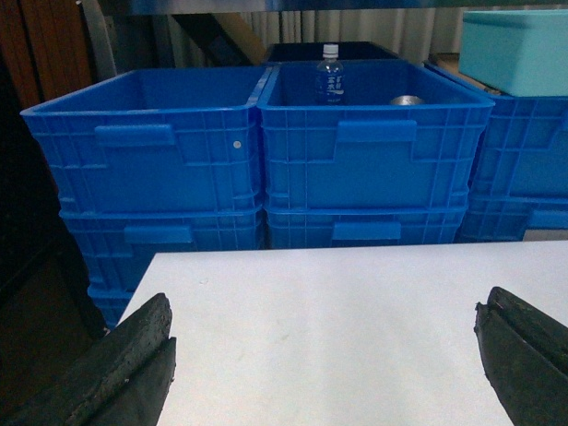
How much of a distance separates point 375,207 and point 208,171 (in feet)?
0.83

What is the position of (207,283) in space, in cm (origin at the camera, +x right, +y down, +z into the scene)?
(-10.4, 9.6, 51.2)

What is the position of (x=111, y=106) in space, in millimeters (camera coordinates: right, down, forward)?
(-322, -199, 710)

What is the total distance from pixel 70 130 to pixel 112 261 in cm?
22.0

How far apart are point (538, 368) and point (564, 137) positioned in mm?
599

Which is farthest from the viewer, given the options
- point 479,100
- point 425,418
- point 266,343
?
point 479,100

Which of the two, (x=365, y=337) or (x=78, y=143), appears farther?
(x=78, y=143)

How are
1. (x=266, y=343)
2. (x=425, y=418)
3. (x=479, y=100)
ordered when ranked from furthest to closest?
1. (x=479, y=100)
2. (x=266, y=343)
3. (x=425, y=418)

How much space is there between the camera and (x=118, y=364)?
78 mm

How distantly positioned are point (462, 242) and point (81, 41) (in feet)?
2.84

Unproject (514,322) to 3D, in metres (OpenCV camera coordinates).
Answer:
(0.053, 0.025, 0.084)

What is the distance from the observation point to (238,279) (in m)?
0.52

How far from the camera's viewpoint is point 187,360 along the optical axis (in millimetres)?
400

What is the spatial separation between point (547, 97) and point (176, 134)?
509 mm

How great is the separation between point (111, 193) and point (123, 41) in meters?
0.46

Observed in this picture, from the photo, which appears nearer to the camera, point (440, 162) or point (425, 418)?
point (425, 418)

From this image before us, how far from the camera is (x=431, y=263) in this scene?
529mm

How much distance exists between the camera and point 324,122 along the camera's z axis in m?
0.50

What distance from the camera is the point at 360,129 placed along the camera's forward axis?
48.8 centimetres

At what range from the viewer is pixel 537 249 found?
0.55 metres

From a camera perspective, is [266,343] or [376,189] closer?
[266,343]

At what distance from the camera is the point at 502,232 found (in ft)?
2.01

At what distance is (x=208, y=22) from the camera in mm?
1245
